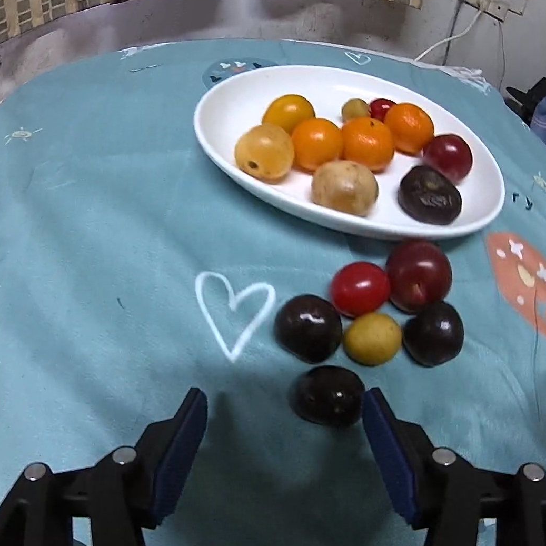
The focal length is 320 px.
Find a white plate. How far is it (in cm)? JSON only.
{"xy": [236, 105], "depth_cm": 23.8}
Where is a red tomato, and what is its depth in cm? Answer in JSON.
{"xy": [358, 286], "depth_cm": 15.3}
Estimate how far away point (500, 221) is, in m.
0.225
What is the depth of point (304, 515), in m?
0.119
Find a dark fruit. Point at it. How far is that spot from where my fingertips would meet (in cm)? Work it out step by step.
Where the fingertips would meet: pixel (283, 394), depth: about 13.1 cm
Dark fruit: pixel (309, 326), depth: about 14.0 cm
Ahead = object depth - fingertip depth = 14.0 - 13.1 = 0.9 cm
Right of the fingertips: about 1.1 cm
Down from the fingertips: about -2.8 cm
Straight-line distance = sqrt(ahead^2 + right^2 + down^2) = sqrt(0.9^2 + 1.1^2 + (-2.8)^2) = 3.1 cm
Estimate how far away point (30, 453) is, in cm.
11.2
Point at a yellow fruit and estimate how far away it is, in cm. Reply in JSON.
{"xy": [288, 110], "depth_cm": 20.5}
